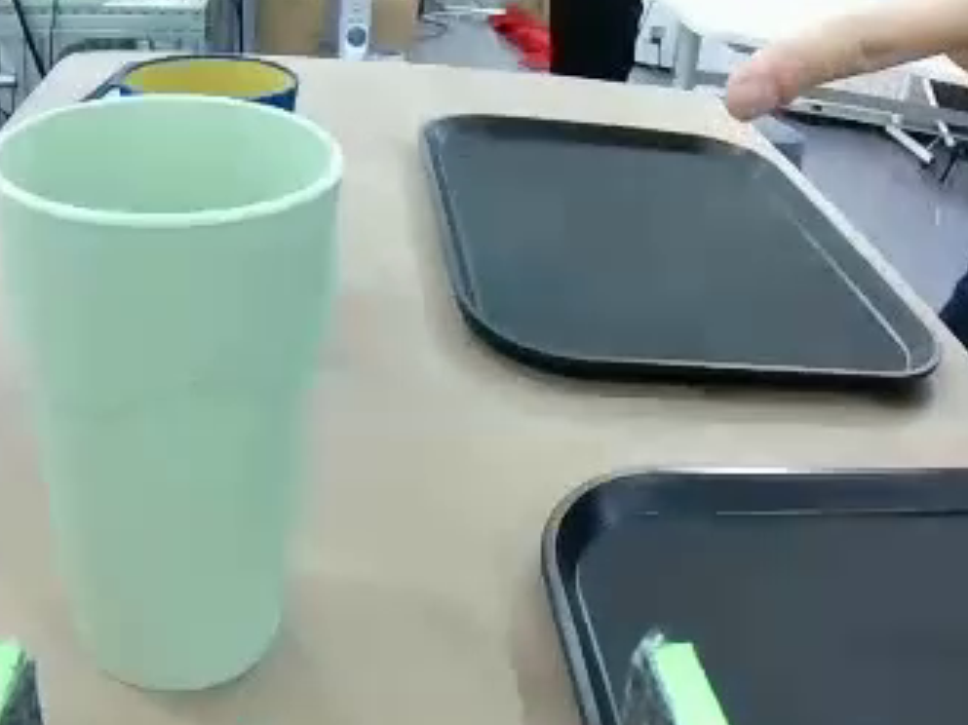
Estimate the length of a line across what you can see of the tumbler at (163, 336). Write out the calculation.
True size ≈ 17.5 cm
Opposite edges: (163, 95), (163, 691)
Size in the image = 691 - 95 = 596 px
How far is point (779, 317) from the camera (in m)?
0.536
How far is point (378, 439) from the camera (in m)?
0.427
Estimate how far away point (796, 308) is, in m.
0.546
